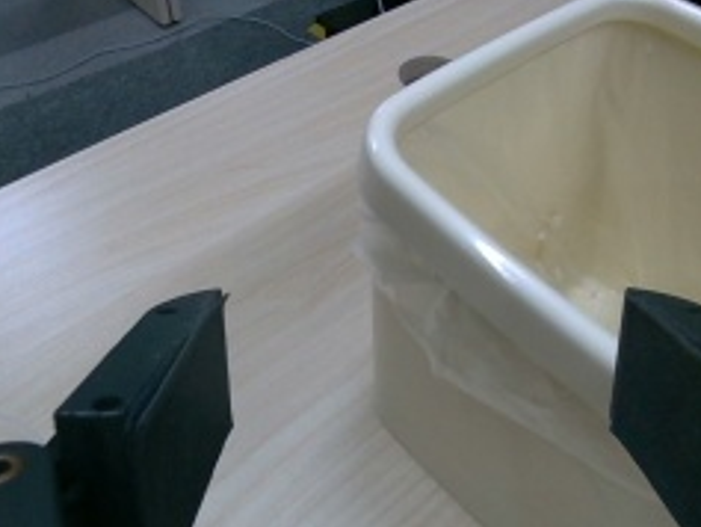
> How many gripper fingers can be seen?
Two gripper fingers can be seen.
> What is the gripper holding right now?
Nothing.
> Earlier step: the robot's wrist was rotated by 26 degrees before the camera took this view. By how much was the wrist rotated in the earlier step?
The wrist was rotated by 26 degrees.
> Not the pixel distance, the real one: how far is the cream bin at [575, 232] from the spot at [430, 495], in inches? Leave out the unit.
5.9
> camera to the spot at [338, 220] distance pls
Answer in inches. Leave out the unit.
14.7
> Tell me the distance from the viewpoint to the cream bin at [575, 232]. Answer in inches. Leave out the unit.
12.6
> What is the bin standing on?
The bin is standing on a light wood-grain table.
